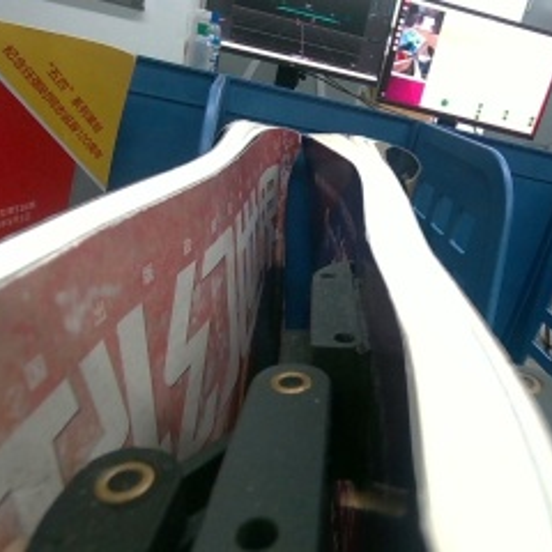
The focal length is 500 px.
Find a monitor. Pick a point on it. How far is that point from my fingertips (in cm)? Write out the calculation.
Where the fingertips would meet: pixel (368, 309), depth: about 11.4 cm
Monitor: pixel (472, 63), depth: about 172.6 cm
Forward = object depth - fingertip depth = 172.6 - 11.4 = 161.2 cm
Right of the fingertips: about 49.9 cm
Down from the fingertips: about -74.7 cm
Straight-line distance = sqrt(forward^2 + right^2 + down^2) = sqrt(161.2^2 + 49.9^2 + (-74.7)^2) = 184.5 cm
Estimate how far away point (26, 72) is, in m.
0.137
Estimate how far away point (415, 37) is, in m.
1.679
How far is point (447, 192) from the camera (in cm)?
17.4
